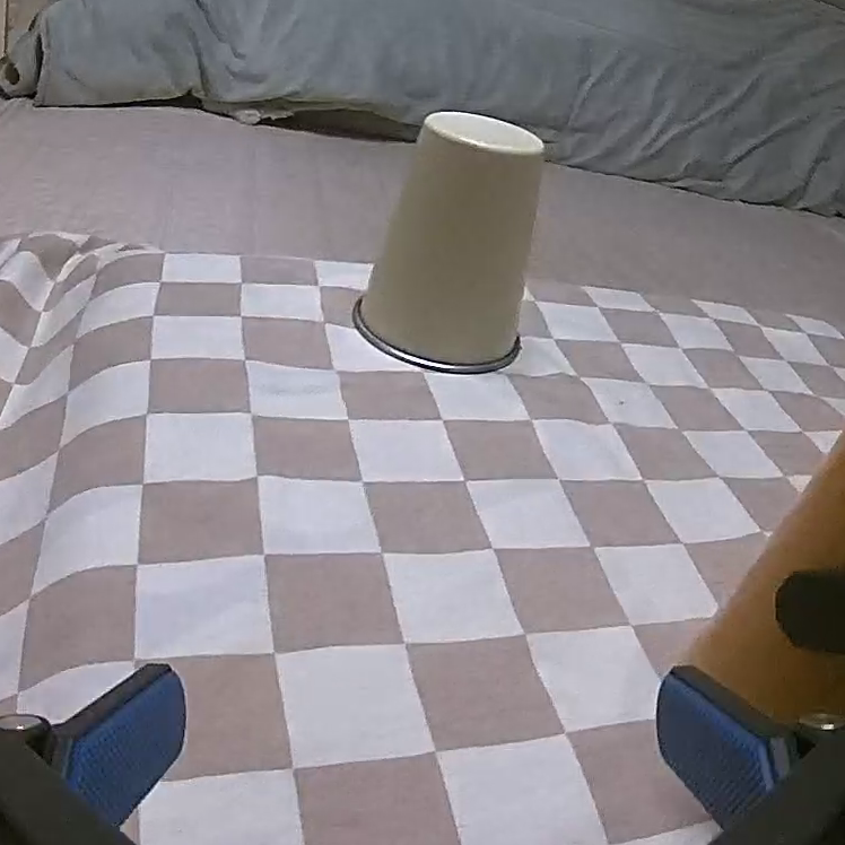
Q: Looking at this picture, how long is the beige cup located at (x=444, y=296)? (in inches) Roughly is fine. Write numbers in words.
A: five inches
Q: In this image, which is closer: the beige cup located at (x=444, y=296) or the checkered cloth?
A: the checkered cloth
